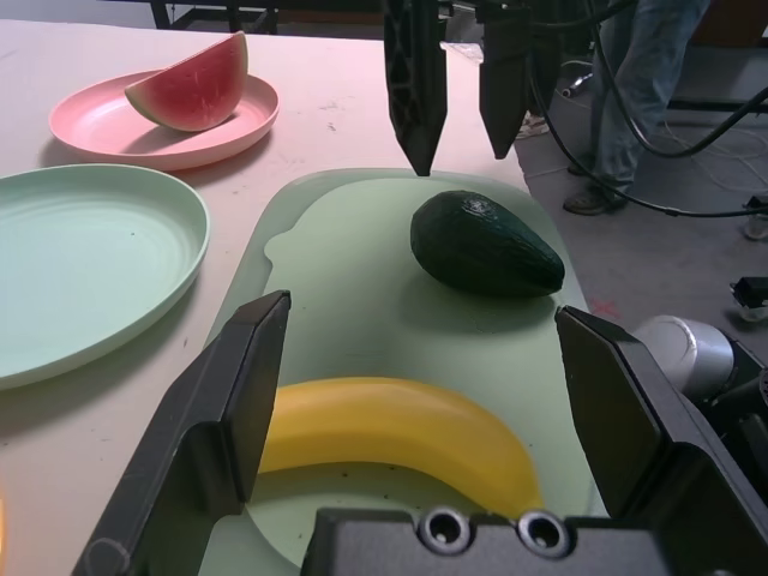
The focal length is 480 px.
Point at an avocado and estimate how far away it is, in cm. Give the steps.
Position in the image: (471, 243)
Edges: (414, 214), (560, 287)
Span in the image = sqrt((560 - 414)**2 + (287 - 214)**2) = 163 px
Physical span ~ 9.6 cm
Depth = focal length * physical span / span in the image = 480 * 9.6 / 163 = 28.3 cm
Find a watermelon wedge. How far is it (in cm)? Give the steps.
Position in the image: (190, 96)
Edges: (146, 118), (246, 69)
Span in the image = sqrt((246 - 146)**2 + (118 - 69)**2) = 111 px
Physical span ~ 10.9 cm
Depth = focal length * physical span / span in the image = 480 * 10.9 / 111 = 47.1 cm
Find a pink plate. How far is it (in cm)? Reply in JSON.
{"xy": [97, 123], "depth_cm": 46.4}
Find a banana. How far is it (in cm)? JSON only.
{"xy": [420, 426], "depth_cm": 20.0}
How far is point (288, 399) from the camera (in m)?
0.20
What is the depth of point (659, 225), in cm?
180.9
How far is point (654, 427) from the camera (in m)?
0.08
